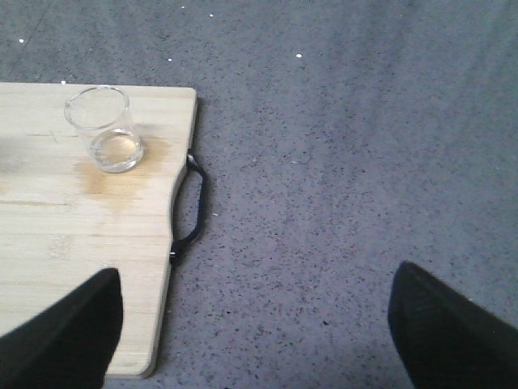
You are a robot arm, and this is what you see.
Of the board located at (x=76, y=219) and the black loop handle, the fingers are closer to the black loop handle.
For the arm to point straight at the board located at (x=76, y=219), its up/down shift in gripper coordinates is 6.8 cm down.
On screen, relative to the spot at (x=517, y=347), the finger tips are higher.
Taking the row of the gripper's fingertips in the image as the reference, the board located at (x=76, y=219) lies above it.
